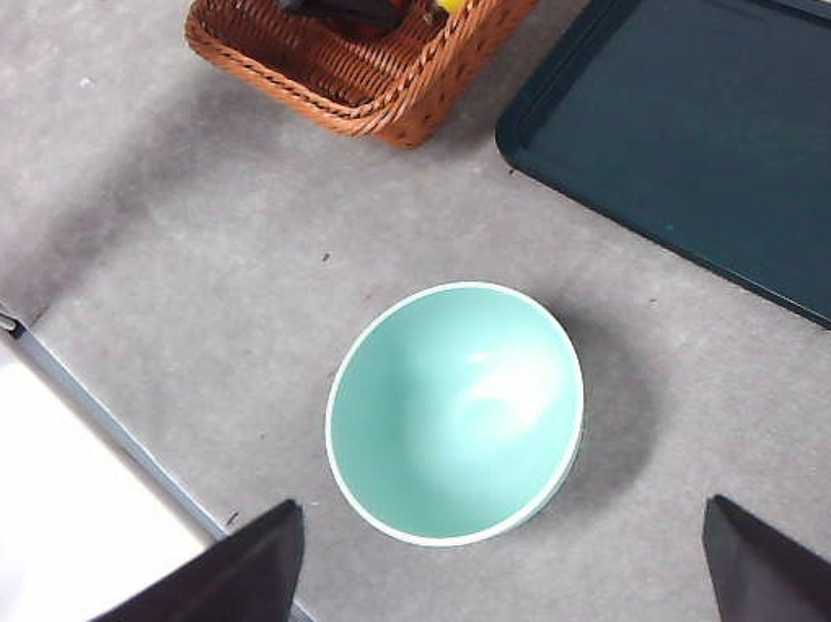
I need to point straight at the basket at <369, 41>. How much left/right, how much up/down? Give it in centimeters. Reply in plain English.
Aiming the tool tip at the basket at <369, 41> without moving forward requires 8.8 cm left and 8.4 cm up.
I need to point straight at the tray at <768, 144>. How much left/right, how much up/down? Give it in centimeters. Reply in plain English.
Aiming the tool tip at the tray at <768, 144> without moving forward requires 13.7 cm right and 3.2 cm up.
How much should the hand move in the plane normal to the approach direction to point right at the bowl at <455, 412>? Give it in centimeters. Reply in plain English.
In the tool frame, pointing the fingers straight at the bowl at <455, 412> calls for a shift of 2.5 cm left and 9.7 cm down.
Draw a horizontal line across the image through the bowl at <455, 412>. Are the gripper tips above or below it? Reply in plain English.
The gripper tips appear below the bowl at <455, 412> in the image.
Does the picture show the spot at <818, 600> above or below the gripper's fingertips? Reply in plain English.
The spot at <818, 600> appears below the gripper's fingertips in the picture.
